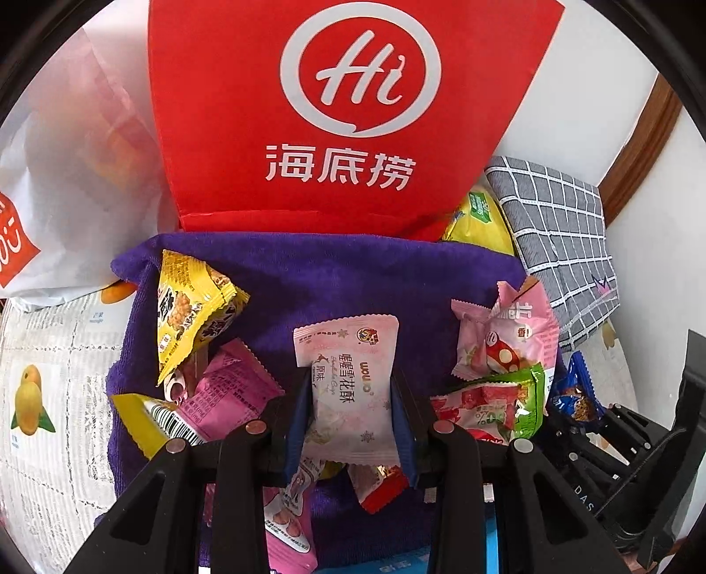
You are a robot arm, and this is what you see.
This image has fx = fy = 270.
- farther-by the point at [416, 379] vs the point at [295, 161] (cm): 3.8
- the point at [137, 454] z-depth (cm): 9.8
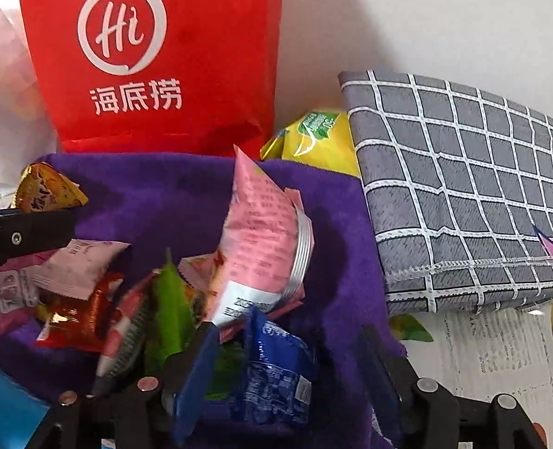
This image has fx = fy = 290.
- farther-by the point at [360, 93] vs the point at [231, 345] (cm): 11.1
- the point at [302, 251] z-depth (cm): 13.6
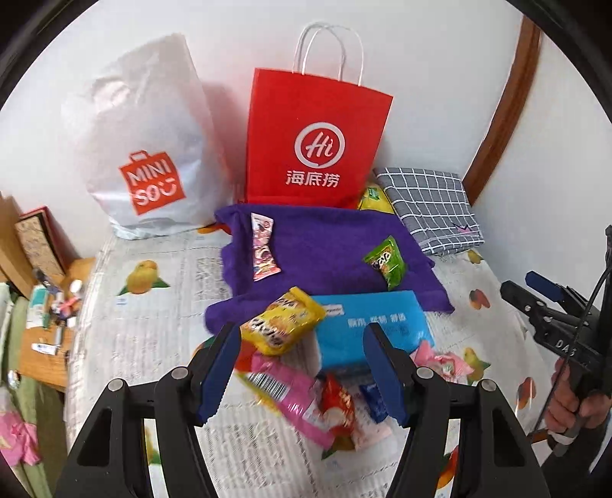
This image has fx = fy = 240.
- farther-by the point at [293, 231] vs the point at [238, 225] (cm): 5.5
- the point at [168, 258] z-depth (cm): 33.1
